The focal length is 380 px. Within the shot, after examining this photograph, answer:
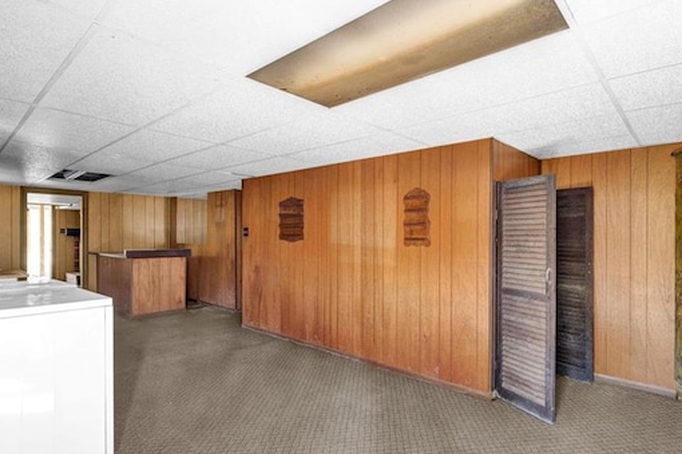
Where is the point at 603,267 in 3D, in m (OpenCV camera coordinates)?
(2.47, 0.39, 3.67)

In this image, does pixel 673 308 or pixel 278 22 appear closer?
pixel 278 22

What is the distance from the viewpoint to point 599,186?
12.1ft

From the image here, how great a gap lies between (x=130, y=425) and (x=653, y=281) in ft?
14.4

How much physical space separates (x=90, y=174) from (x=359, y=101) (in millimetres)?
4374

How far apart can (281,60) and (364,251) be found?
2539 millimetres

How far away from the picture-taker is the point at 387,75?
194 centimetres

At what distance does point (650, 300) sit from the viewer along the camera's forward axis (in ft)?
11.3

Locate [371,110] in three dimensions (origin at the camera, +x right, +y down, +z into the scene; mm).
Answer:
(187, -748, 2483)

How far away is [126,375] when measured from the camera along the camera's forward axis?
343 centimetres

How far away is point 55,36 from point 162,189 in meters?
5.41

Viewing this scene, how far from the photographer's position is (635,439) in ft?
8.41

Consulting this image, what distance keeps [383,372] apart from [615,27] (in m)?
3.16

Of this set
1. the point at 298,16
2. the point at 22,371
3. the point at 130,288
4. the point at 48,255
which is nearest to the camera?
the point at 298,16

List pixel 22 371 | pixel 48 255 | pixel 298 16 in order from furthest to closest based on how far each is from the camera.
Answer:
pixel 48 255
pixel 22 371
pixel 298 16

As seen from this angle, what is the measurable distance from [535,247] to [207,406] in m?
2.80

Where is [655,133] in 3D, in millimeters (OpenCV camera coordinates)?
(2387, -707, 3017)

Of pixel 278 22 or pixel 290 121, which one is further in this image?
pixel 290 121

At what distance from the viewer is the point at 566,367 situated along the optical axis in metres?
3.76

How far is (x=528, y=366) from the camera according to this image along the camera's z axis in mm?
2908

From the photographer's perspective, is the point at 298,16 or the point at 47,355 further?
the point at 47,355

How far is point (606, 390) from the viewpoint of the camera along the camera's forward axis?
11.2ft

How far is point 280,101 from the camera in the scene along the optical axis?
2.29 meters
